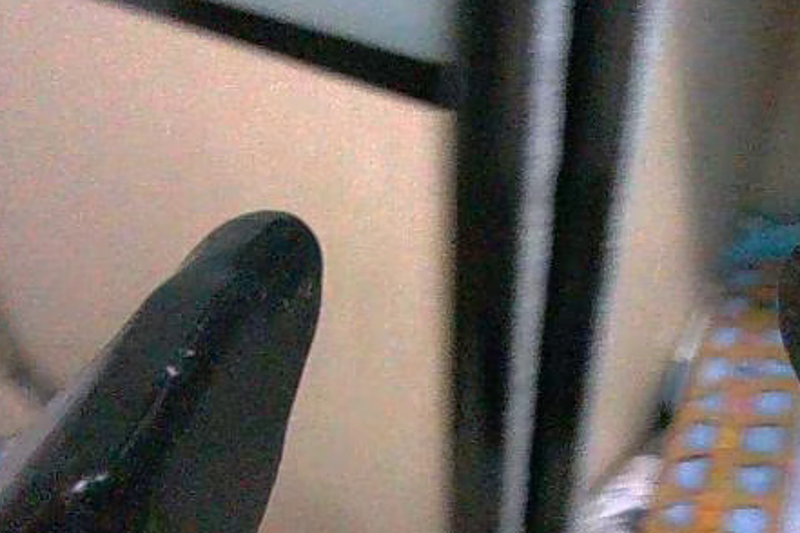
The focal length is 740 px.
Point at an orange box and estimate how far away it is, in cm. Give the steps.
Pixel: (719, 503)
Edge pixels: (664, 447), (793, 467)
Size in the image = √((793 − 664)² + (467 − 447)²) = 131 px
Actual size ≈ 10.8 cm
Depth = focal length × actual size / size in the image = 740 × 10.8 / 131 = 61.0 cm
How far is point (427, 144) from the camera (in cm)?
32.7
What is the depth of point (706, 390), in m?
0.66
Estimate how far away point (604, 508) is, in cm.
60.9
